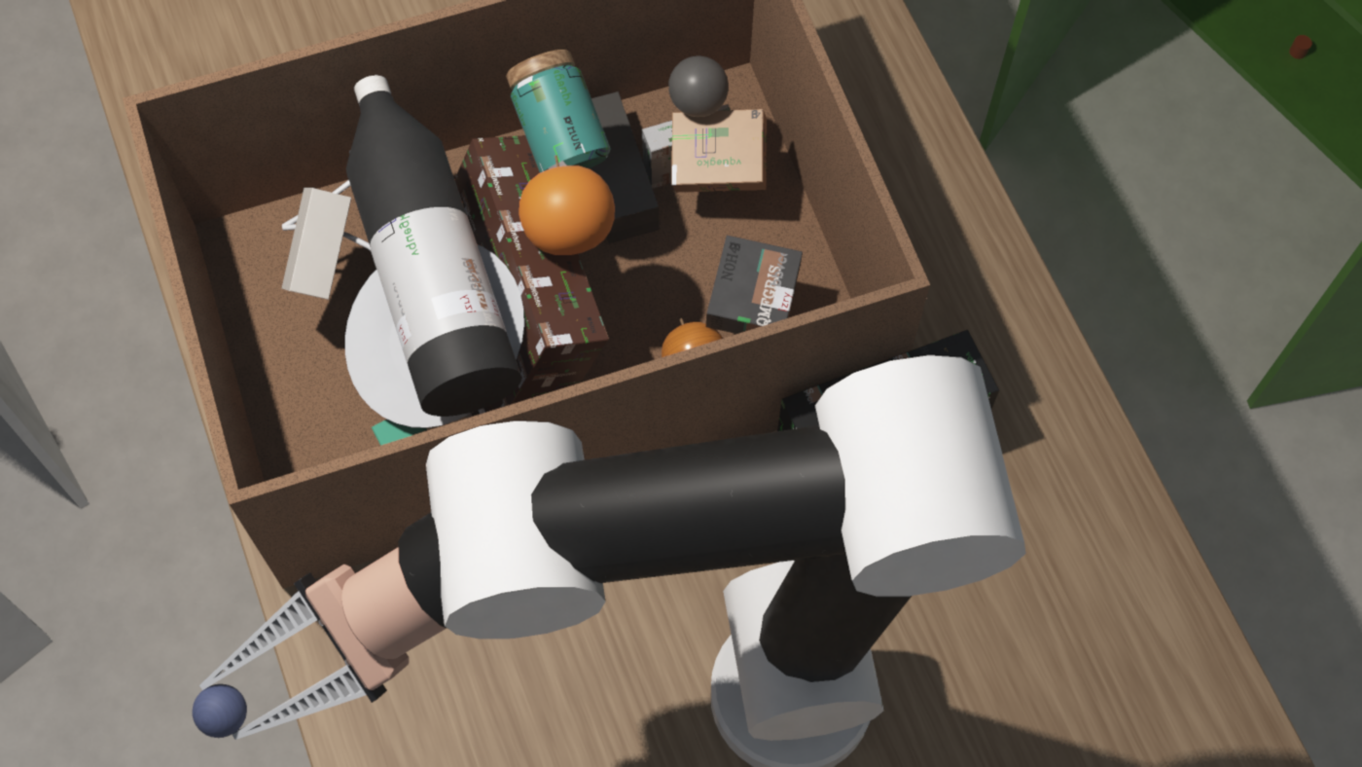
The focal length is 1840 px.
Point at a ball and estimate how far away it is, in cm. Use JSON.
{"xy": [219, 711], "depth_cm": 135.1}
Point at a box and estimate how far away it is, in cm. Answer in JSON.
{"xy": [719, 151], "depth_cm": 173.9}
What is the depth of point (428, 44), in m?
1.674
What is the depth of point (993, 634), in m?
1.645
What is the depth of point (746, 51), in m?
1.864
